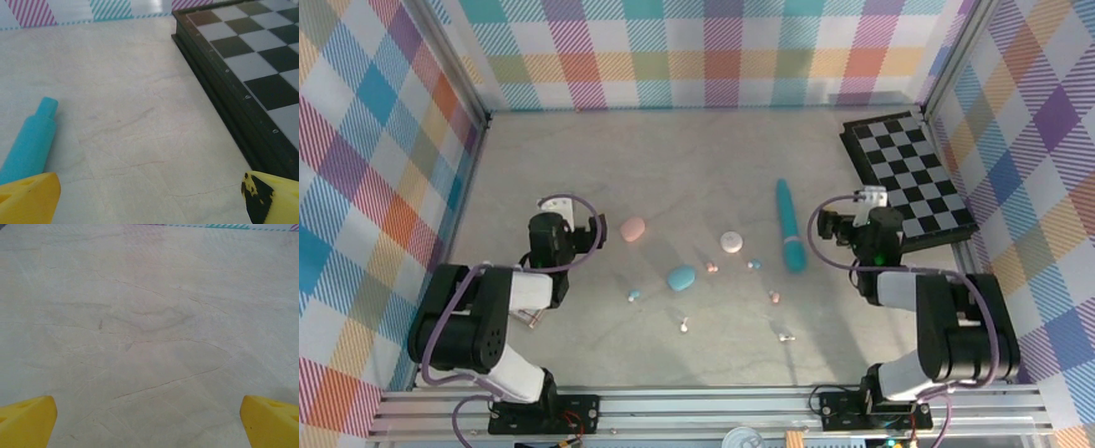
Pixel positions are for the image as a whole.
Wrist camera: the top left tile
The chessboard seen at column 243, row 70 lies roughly 16 centimeters from the fingertips.
